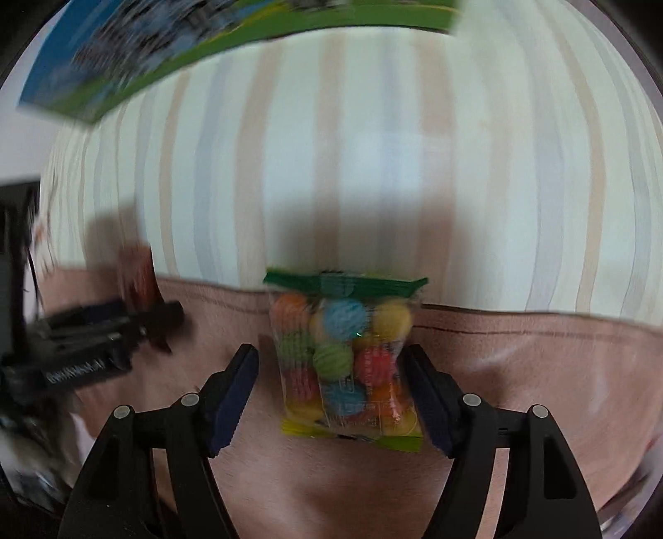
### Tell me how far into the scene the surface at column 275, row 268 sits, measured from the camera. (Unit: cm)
11.9 cm.

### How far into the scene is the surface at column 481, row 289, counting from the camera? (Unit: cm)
9.9 cm.

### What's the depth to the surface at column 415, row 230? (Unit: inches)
4.0 in.

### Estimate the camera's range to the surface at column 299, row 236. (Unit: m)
0.114 m.

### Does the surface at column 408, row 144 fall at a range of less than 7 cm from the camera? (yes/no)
No.

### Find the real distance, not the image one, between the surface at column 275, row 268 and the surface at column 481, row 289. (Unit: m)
0.095 m.

